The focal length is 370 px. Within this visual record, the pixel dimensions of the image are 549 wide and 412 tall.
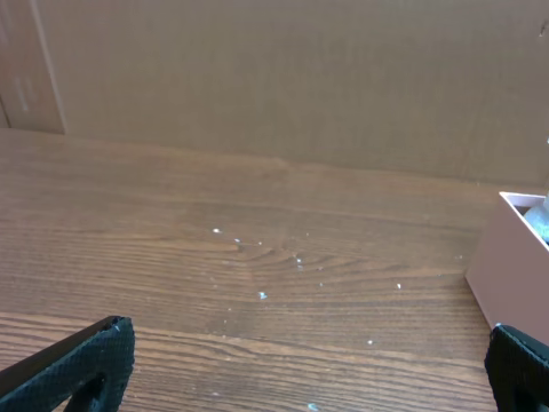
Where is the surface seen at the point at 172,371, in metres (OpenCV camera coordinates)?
(-0.074, 0.120, 0.276)

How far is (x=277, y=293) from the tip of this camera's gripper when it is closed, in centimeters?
26.0

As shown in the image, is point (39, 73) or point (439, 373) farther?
point (39, 73)

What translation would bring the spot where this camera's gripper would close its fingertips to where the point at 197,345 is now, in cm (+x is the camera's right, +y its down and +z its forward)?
(-6.8, 7.5, 20.2)

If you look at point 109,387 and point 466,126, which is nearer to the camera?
point 109,387

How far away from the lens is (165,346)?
0.969ft

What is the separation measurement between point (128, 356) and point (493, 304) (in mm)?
320

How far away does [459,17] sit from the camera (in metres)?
0.484

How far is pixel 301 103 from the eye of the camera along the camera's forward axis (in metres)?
0.575

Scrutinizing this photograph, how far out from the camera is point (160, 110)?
24.15 inches

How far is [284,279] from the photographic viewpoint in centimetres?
36.7

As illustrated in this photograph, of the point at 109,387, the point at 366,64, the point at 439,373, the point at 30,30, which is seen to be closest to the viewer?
the point at 109,387

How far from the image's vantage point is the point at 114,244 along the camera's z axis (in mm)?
404

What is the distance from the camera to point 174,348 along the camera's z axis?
0.966 feet

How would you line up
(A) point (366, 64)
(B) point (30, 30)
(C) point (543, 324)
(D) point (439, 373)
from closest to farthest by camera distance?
1. (C) point (543, 324)
2. (D) point (439, 373)
3. (A) point (366, 64)
4. (B) point (30, 30)

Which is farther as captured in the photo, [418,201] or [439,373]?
[418,201]

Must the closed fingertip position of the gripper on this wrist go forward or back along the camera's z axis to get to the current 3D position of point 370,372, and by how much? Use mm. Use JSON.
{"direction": "forward", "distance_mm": 184}

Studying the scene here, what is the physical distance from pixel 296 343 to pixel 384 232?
204mm

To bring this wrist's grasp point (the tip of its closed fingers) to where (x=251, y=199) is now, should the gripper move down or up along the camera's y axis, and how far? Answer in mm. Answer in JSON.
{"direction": "up", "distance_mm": 42}

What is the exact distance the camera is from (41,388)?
6.8cm

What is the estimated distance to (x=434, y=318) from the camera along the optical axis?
12.88 inches

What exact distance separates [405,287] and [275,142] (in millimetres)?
339

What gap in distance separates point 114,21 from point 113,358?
585mm

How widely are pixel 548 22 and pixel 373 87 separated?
248mm

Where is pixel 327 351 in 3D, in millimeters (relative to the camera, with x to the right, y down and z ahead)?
(43, 117, 294)

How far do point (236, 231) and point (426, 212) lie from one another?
0.856 ft

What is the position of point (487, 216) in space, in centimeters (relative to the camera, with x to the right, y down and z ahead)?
(29.8, 1.5, 49.2)
